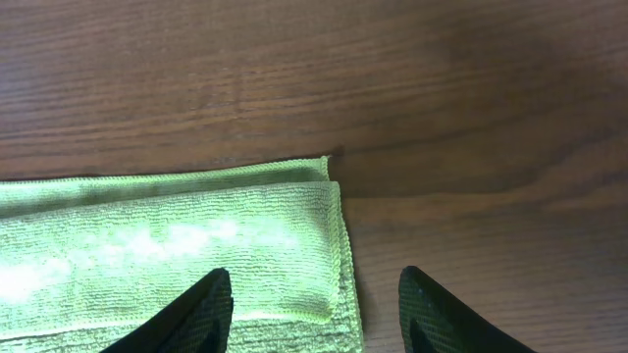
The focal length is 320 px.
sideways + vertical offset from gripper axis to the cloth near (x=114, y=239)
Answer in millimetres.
left by 107 mm, then down by 32 mm
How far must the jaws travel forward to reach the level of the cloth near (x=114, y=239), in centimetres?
around 6.8 cm
